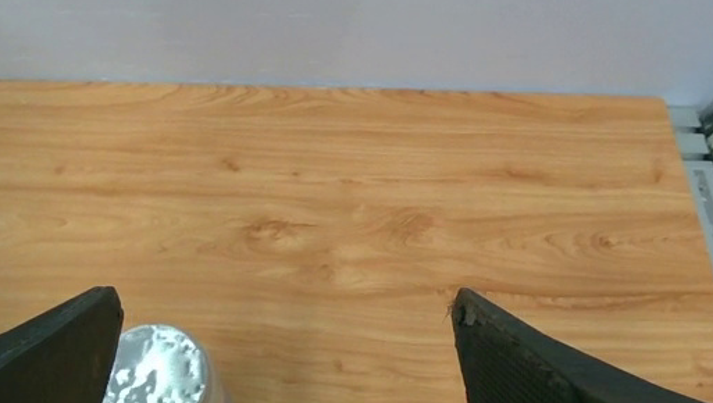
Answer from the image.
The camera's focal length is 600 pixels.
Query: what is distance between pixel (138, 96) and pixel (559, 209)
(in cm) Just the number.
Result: 38.7
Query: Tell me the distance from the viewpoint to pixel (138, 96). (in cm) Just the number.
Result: 54.2
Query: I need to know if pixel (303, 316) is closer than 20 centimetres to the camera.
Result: No
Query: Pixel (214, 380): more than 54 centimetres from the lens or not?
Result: No
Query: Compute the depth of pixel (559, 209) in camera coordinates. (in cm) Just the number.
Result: 52.0
